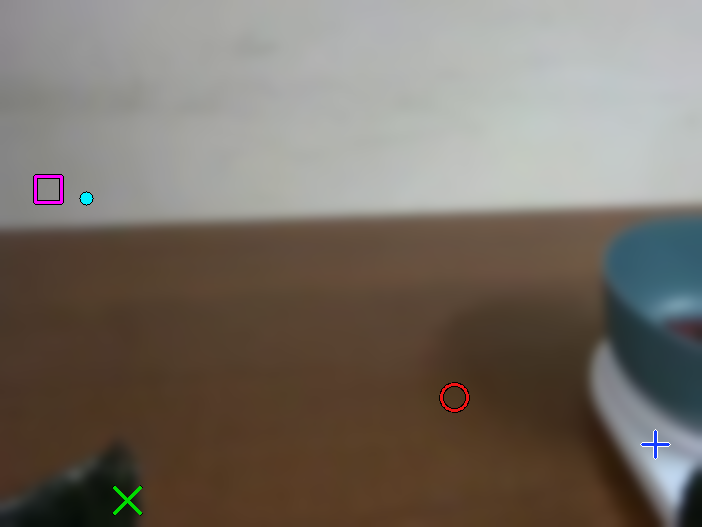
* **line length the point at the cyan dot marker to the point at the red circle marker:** 43.5 cm
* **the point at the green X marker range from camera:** 9.6 cm
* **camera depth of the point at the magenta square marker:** 61.0 cm
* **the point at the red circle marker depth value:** 37.1 cm
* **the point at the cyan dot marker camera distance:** 61.6 cm
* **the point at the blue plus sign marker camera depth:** 29.4 cm
